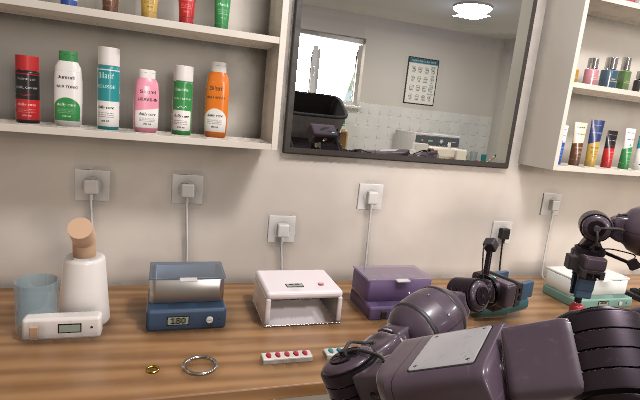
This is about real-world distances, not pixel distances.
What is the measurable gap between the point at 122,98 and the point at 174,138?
21.5 centimetres

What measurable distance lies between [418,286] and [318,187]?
414 mm

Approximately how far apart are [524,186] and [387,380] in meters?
1.27

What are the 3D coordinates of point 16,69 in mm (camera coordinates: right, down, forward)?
(-726, -312, 1106)

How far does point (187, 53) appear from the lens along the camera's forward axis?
3.985 ft

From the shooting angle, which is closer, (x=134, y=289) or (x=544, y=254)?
(x=134, y=289)

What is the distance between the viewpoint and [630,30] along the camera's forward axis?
1.65 metres

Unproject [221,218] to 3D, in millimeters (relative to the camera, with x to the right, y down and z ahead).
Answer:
(-286, 54, 1341)

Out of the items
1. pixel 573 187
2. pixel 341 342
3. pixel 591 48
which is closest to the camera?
pixel 341 342

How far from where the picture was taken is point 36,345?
0.95 m

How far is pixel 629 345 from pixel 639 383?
38 mm

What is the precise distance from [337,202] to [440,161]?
36.7 centimetres

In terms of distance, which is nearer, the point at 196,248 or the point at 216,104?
the point at 216,104

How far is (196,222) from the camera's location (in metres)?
1.32

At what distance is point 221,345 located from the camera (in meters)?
1.03

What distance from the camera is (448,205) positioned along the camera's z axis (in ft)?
5.16

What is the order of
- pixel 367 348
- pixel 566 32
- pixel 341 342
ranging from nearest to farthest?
pixel 367 348 → pixel 341 342 → pixel 566 32

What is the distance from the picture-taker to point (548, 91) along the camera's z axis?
150.3 centimetres

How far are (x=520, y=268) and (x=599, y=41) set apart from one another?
0.85 m

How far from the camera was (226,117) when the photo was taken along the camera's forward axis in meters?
1.19

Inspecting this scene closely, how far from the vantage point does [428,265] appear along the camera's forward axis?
1.60 meters

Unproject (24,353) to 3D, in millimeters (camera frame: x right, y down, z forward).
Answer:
(-587, 305, 920)

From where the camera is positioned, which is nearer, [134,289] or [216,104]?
[216,104]
